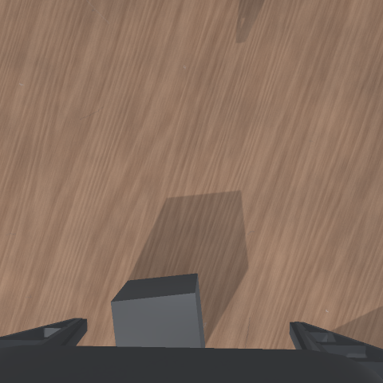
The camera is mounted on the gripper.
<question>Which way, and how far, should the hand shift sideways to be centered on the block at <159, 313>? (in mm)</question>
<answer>Left: 22 mm</answer>
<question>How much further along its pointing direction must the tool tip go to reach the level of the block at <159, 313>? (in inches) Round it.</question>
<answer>2 in</answer>
